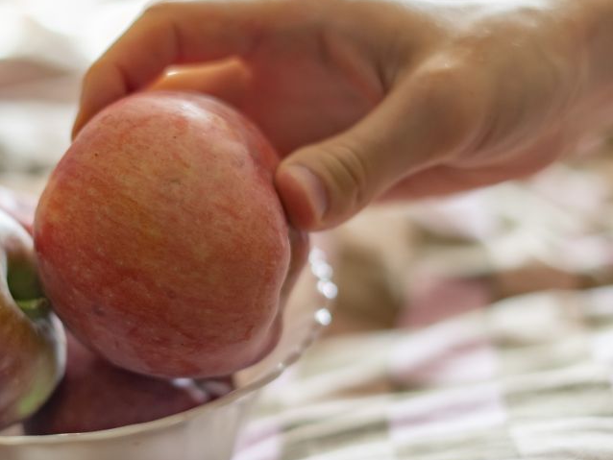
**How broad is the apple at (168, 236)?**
About 8.0 cm across.

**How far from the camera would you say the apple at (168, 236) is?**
Maybe 43.9 cm.

